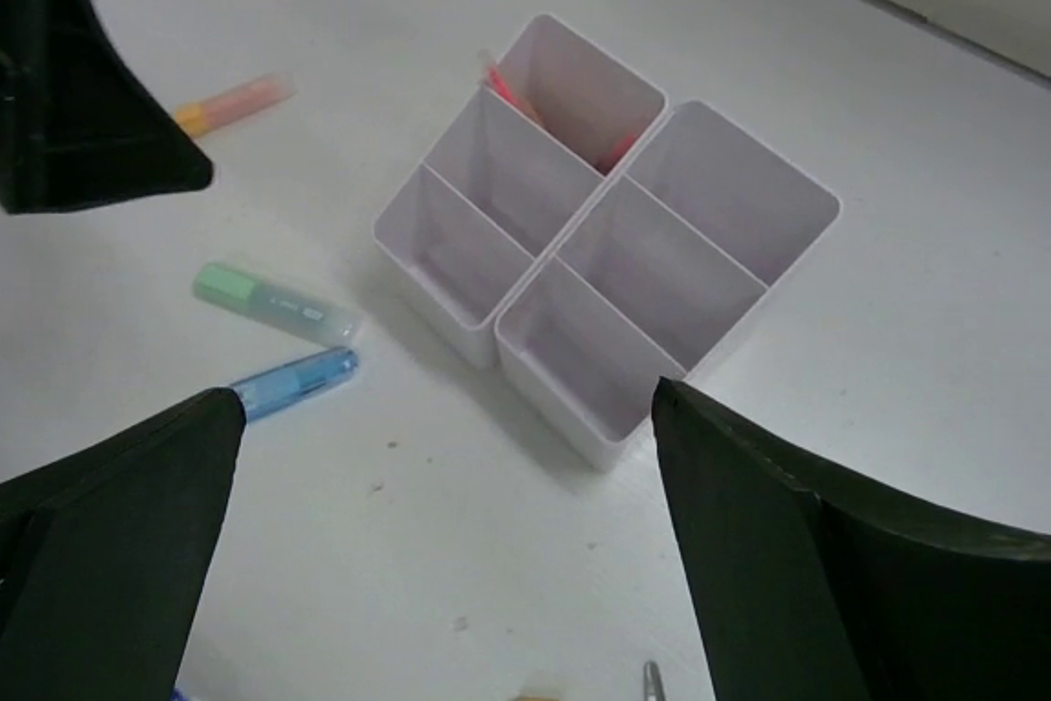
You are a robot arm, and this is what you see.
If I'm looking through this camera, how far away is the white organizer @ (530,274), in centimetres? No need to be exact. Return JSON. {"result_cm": 38}
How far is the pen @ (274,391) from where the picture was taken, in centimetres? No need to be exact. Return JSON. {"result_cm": 44}
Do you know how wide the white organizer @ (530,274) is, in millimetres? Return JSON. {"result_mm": 193}
